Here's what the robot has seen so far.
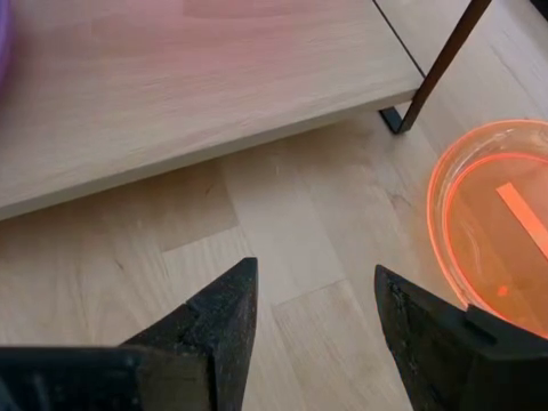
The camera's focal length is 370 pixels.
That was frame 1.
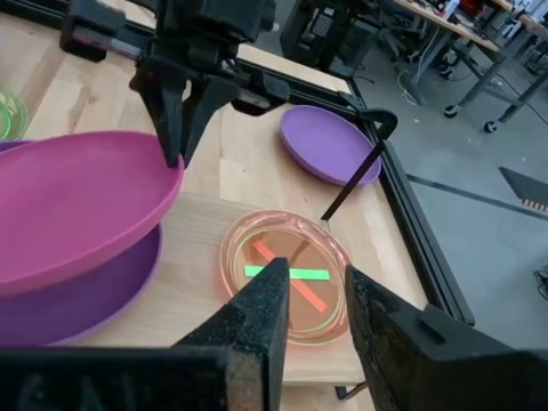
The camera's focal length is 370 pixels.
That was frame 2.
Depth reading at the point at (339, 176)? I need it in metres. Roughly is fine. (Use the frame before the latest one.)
approx. 0.23 m

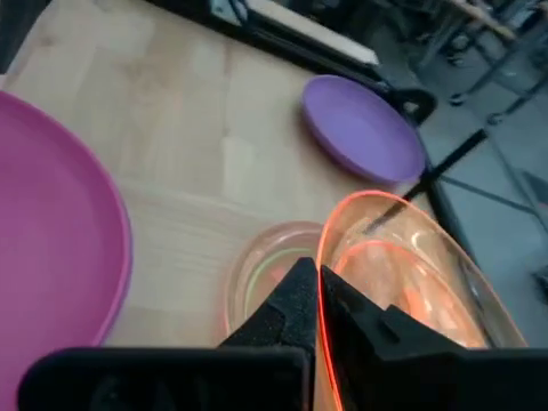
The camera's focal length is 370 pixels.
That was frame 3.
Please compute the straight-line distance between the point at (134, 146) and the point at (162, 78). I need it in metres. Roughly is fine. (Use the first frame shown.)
approx. 0.04 m

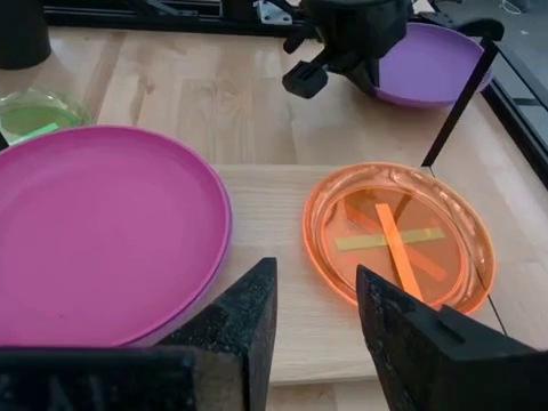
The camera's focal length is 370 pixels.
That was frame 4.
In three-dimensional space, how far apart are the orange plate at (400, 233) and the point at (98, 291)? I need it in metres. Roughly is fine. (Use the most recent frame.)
approx. 0.24 m

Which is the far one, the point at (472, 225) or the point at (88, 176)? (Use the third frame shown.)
the point at (472, 225)

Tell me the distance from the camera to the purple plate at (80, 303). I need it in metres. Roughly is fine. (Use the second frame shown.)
approx. 0.27 m

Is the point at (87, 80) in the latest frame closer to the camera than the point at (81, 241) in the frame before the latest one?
nope

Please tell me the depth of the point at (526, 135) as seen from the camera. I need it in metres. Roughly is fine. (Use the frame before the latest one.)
approx. 3.64 m

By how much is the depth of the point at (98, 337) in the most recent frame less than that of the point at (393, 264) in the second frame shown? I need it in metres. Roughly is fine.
0.29 m

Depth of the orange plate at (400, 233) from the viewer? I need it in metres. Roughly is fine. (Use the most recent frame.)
approx. 0.31 m

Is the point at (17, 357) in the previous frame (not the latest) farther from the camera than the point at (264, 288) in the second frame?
yep

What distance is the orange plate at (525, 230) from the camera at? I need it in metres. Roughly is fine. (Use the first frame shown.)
approx. 0.22 m

